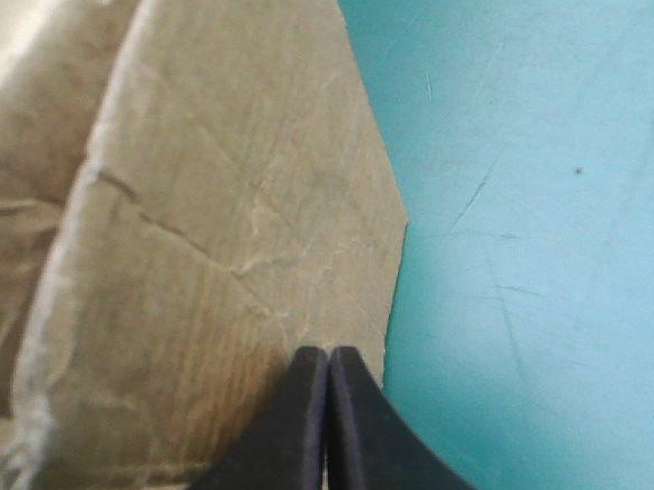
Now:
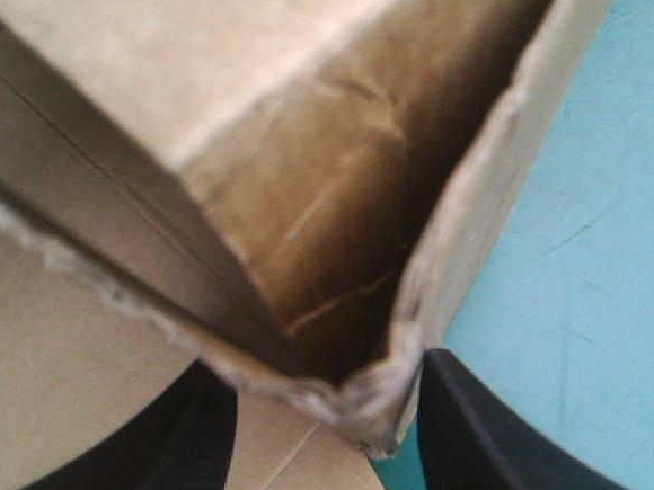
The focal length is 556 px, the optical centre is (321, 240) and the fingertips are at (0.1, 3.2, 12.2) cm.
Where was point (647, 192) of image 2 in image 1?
[525, 130]
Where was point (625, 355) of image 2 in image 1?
[559, 291]
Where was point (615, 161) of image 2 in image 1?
[486, 114]
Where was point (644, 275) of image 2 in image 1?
[550, 209]
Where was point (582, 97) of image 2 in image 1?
[437, 66]
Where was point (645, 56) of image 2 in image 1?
[479, 7]
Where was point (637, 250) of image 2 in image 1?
[536, 188]
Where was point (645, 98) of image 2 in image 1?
[493, 45]
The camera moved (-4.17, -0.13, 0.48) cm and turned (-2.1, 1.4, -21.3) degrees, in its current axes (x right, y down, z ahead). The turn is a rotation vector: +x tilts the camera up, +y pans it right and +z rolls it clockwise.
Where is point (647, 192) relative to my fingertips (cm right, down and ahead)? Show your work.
Same point in image 1: (525, 130)
Lens distortion: small
Corrected for the turn = (525, 130) rotated by (2.1, -1.4, 21.3) degrees = (541, 189)
Disparity in x = 541 - 647 = -106 px
Pixels from centre = 541 - 321 = 220 px
Depth = (focal length * move right - pixels from centre * move ahead) / disparity = (556 * (-4.17) - 220 * 0.48) / (-106) = (-2318.52 - 105.6) / (-106) = -2424.12 / (-106) = 22.9 cm
Right of the camera = (x - centre x) * depth / focal length = (647 - 321) * 22.9 / 556 = 13.4 cm
Down from the camera = (y - centre y) * depth / focal length = (192 - 240) * 22.9 / 556 = -2.0 cm
From the fingertips = (right, down, depth) - fingertips = (13.4, -2.0, 22.9) - (0.1, 3.2, 12.2) = (13.3, -5.2, 10.7) cm
Between the fingers? no
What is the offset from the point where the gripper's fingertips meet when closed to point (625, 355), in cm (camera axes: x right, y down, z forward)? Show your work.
Same point in image 1: (559, 291)
Lens distortion: small
Corrected for the turn = (559, 291) rotated by (2.1, -1.4, 21.3) degrees = (512, 350)
Disparity in x = 512 - 625 = -113 px
Pixels from centre = 512 - 321 = 191 px
Depth = (focal length * move right - pixels from centre * move ahead) / disparity = (556 * (-4.17) - 191 * 0.48) / (-113) = (-2318.52 - 91.68) / (-113) = -2410.2 / (-113) = 21.3 cm
Right of the camera ≈ 11.5 cm
Down from the camera ≈ 4.3 cm
From the fingertips = (right, down, depth) - fingertips = (11.5, 4.3, 21.3) - (0.1, 3.2, 12.2) = (11.4, 1.1, 9.1) cm
Between the fingers? no
